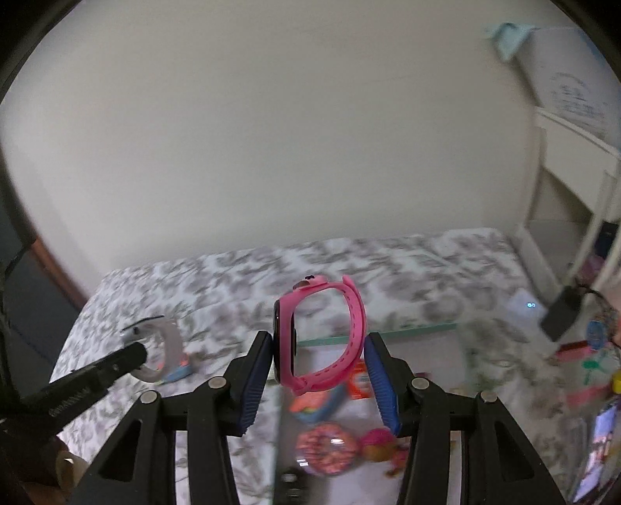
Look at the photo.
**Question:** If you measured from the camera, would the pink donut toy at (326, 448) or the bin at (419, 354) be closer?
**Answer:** the pink donut toy

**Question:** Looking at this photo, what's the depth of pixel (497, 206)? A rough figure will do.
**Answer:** 40 cm

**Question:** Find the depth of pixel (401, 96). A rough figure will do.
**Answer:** 32 cm

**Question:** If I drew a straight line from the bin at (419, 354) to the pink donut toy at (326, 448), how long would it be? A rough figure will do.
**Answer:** 17 cm

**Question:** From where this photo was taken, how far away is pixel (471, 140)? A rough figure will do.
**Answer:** 33 cm

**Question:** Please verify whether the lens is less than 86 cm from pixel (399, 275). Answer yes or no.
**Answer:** yes

